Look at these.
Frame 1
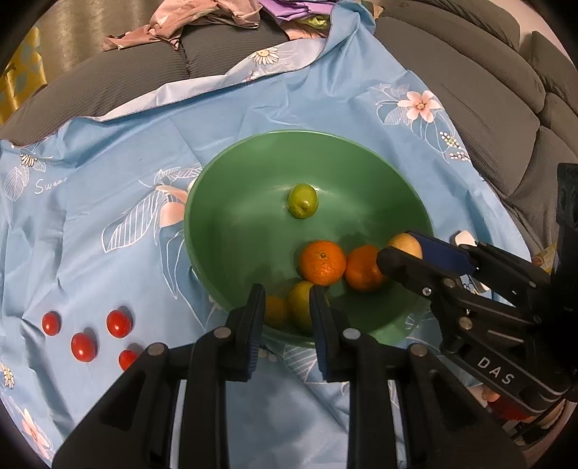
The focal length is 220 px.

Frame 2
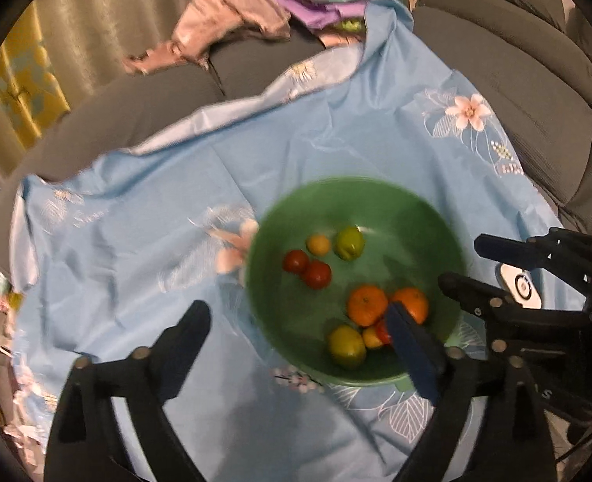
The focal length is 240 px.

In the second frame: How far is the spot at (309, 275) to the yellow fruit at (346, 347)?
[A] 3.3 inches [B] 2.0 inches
[A] 3.3 inches
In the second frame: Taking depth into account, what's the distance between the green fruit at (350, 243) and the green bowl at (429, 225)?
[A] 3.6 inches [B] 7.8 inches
[A] 3.6 inches
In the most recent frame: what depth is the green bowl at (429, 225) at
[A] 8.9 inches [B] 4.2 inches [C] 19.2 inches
[A] 8.9 inches
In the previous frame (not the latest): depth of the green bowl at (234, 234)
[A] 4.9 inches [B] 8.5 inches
[B] 8.5 inches
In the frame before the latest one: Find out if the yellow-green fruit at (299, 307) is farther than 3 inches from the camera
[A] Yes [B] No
[A] Yes
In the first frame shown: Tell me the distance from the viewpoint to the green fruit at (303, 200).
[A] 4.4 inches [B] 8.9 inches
[B] 8.9 inches
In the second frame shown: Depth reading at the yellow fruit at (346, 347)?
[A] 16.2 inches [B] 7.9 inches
[B] 7.9 inches
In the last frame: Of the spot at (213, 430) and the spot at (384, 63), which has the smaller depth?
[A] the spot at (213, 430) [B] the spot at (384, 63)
[A] the spot at (213, 430)
